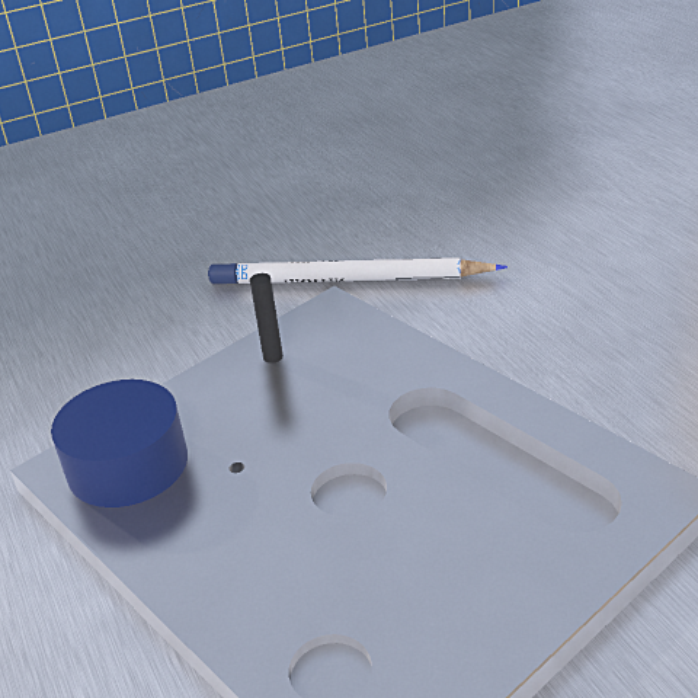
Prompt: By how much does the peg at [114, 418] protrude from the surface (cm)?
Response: 2cm

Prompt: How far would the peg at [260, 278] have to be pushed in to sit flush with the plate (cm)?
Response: 4cm

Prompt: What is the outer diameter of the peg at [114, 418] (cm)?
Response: 4cm

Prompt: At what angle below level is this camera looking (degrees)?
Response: 36 degrees

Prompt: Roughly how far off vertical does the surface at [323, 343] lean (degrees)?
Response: 90 degrees

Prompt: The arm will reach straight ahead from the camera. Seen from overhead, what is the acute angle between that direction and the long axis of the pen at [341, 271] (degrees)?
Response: 81 degrees

